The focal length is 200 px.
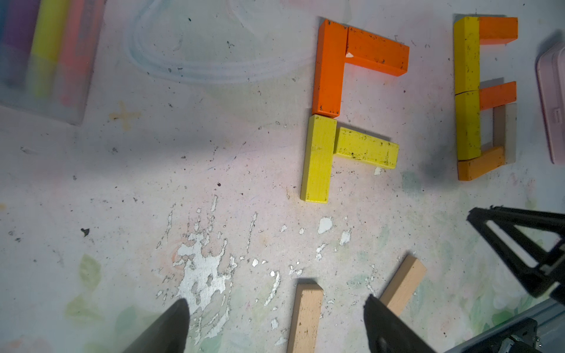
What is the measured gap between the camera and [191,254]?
0.659 ft

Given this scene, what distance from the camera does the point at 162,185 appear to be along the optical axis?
188mm

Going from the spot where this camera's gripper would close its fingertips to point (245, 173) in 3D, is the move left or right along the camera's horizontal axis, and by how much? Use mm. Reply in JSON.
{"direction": "left", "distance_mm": 33}

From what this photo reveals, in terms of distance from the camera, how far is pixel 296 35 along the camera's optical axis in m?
0.213

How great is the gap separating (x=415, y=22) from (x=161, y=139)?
0.336 metres

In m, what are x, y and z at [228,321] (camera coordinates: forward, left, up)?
(0.218, 0.053, -0.138)

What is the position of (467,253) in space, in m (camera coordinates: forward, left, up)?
(0.333, -0.322, -0.104)

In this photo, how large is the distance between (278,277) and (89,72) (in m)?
0.253

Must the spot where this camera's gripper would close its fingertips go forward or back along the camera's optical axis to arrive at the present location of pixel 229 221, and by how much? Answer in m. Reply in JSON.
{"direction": "forward", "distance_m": 0.114}

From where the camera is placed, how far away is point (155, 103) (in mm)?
180

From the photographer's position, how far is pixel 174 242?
0.195 m

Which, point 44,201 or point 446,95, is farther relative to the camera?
point 446,95

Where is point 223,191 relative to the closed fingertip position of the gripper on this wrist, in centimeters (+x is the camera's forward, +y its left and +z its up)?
(10.9, 5.5, 4.6)

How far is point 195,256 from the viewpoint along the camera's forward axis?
202mm

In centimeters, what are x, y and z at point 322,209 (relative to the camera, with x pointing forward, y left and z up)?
(24.1, -5.5, -2.6)

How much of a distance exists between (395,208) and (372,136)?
105 mm

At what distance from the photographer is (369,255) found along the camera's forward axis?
26.9cm

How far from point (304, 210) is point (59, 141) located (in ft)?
0.758

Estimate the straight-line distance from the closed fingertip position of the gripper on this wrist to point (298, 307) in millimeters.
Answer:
161

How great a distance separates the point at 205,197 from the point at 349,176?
17.1 cm

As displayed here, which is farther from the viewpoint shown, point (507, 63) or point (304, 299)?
point (507, 63)

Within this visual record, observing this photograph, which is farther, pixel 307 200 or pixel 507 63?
pixel 507 63

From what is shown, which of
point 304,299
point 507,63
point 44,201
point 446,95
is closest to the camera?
point 44,201

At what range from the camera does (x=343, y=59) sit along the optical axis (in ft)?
0.712

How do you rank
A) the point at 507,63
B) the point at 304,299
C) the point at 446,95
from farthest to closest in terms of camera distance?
the point at 507,63 > the point at 446,95 > the point at 304,299

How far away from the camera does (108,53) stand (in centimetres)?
16.7

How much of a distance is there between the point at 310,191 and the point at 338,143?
0.060m
